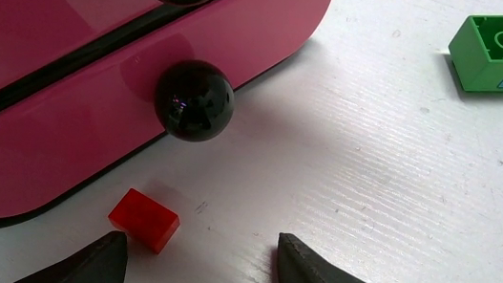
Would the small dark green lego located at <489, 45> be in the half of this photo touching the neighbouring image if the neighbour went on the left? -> no
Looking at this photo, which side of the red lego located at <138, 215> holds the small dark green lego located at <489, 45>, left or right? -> right
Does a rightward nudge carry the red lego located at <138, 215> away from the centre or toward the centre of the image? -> toward the centre
